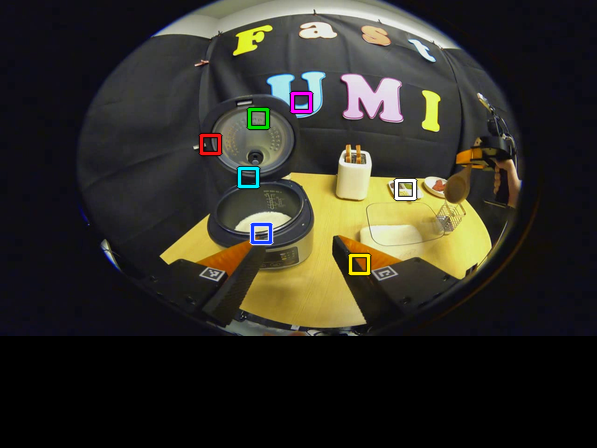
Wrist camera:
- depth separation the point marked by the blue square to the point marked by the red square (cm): 8.9
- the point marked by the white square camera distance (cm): 54.4
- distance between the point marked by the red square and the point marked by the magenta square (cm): 59.5
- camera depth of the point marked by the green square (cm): 31.3
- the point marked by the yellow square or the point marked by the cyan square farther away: point marked by the cyan square
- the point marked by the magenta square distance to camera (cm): 74.7
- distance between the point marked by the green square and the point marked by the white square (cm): 65.7
